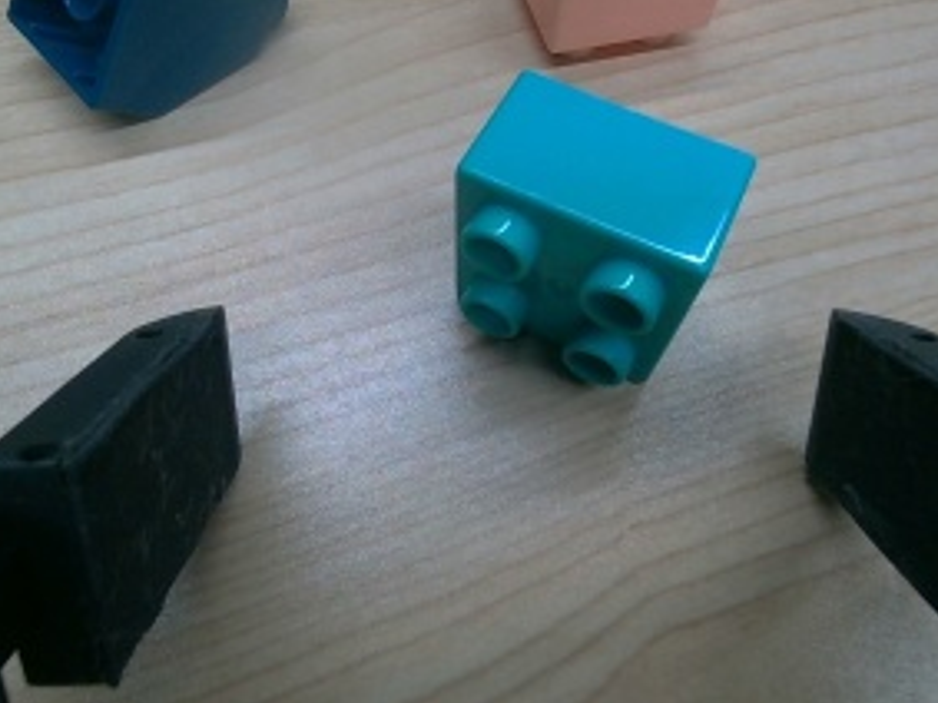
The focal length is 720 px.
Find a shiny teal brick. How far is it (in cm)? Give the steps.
Pixel: (601, 193)
Endpoints: (460, 182), (705, 283)
Size in the image = √((705 - 460)² + (283 - 182)²) = 265 px
Actual size ≈ 3.1 cm
Distance from the camera = focal length × actual size / size in the image = 720 × 3.1 / 265 = 8.4 cm
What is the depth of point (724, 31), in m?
0.143
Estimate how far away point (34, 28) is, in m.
0.126
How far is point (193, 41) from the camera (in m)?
0.126
